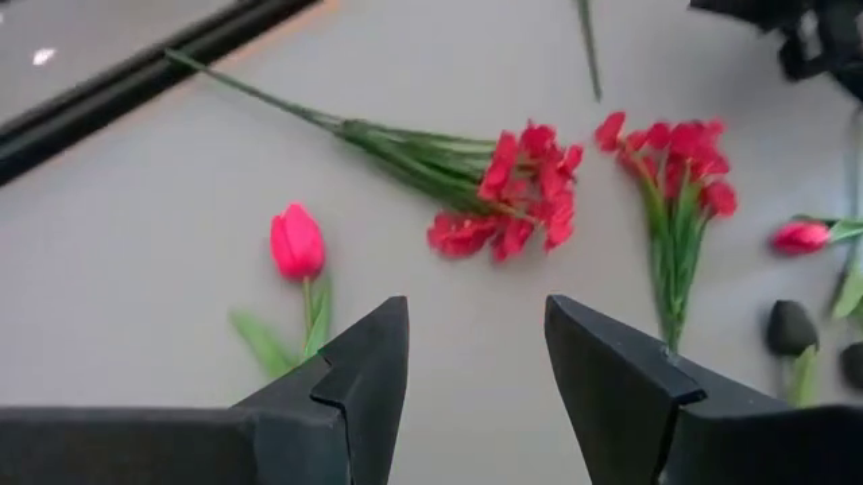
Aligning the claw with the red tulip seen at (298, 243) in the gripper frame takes 9.3 centimeters to the left and 3.2 centimeters down.
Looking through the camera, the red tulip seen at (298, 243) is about 26.3 centimeters away.
